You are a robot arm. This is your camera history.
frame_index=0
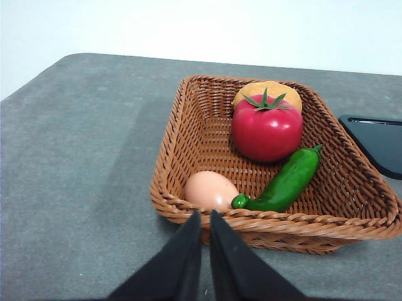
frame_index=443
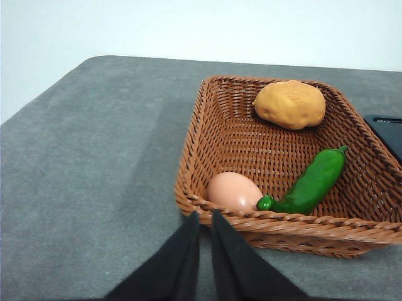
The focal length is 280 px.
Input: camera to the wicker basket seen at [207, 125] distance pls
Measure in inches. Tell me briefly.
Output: About 13.0 in.
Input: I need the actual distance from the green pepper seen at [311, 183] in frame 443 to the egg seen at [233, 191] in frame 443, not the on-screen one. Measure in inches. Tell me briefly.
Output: Roughly 3.2 in in a straight line.
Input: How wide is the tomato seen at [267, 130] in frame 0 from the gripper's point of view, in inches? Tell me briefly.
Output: About 3.1 in.
